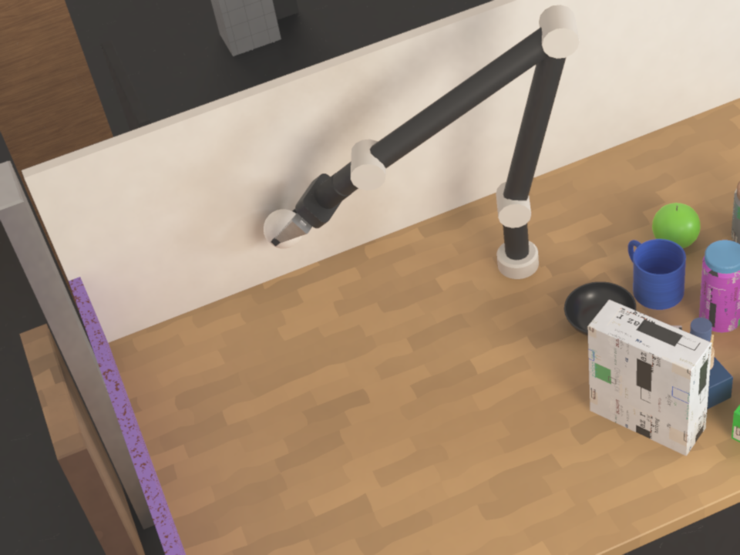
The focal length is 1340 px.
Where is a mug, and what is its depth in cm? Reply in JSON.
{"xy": [657, 273], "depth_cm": 226.0}
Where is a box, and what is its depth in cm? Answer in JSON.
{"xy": [648, 376], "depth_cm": 193.0}
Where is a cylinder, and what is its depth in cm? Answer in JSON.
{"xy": [701, 328], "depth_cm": 199.0}
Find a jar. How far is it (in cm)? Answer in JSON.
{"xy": [721, 286], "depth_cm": 207.4}
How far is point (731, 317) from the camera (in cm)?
212.5
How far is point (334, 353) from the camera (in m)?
2.239
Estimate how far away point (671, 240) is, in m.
2.256
